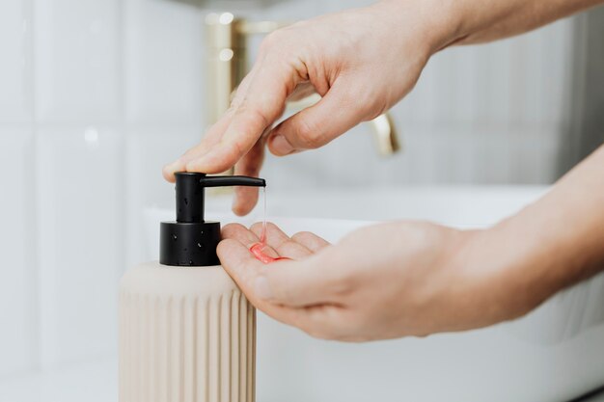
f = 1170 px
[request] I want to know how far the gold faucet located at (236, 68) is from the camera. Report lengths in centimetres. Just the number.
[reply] 93.4
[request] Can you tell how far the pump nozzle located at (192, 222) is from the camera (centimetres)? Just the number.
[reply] 63.0
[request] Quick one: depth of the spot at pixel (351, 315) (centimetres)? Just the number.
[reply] 56.2
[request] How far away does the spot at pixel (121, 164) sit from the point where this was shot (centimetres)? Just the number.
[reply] 88.2
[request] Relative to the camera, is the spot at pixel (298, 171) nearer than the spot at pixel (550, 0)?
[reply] Nope.
